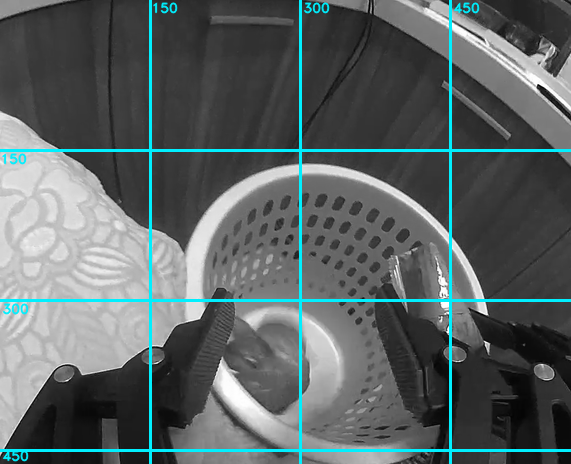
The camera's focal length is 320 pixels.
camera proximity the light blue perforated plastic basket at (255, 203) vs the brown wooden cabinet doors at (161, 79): light blue perforated plastic basket
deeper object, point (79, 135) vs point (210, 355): point (79, 135)
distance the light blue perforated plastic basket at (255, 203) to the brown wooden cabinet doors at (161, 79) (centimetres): 24
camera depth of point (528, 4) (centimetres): 57
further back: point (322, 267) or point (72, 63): point (322, 267)
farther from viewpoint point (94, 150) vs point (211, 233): point (94, 150)
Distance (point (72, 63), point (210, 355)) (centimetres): 36
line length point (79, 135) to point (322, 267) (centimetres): 37
